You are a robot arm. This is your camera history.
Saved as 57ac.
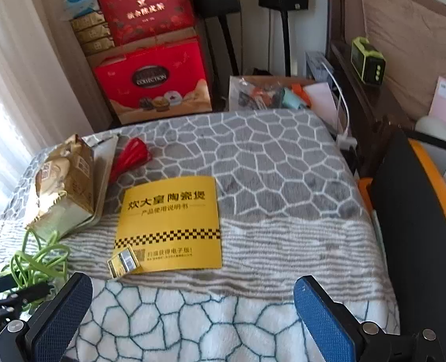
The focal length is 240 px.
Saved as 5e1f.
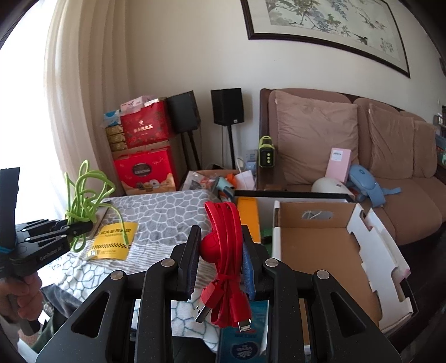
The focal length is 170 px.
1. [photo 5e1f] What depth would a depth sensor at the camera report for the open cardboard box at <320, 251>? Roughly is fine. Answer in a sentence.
From the look of it, the open cardboard box at <320, 251> is 0.25 m from the camera.
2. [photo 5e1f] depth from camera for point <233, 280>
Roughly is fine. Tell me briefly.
From the lens, point <233, 280> is about 0.09 m away.
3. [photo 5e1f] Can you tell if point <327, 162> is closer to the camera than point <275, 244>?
nope
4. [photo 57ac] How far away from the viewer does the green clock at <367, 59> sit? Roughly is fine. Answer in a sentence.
From the look of it, the green clock at <367, 59> is 0.45 m from the camera.
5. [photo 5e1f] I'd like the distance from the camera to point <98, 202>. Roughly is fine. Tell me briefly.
Point <98, 202> is at a depth of 0.21 m.
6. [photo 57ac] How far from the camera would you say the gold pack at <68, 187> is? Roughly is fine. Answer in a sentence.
From where the picture was taken, the gold pack at <68, 187> is about 0.24 m away.
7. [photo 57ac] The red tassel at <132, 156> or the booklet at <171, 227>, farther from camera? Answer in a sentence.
Of the red tassel at <132, 156> and the booklet at <171, 227>, the more distant from the viewpoint is the red tassel.
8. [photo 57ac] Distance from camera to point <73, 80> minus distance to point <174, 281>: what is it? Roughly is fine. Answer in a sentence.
Point <73, 80> is farther from the camera than point <174, 281> by 0.37 m.
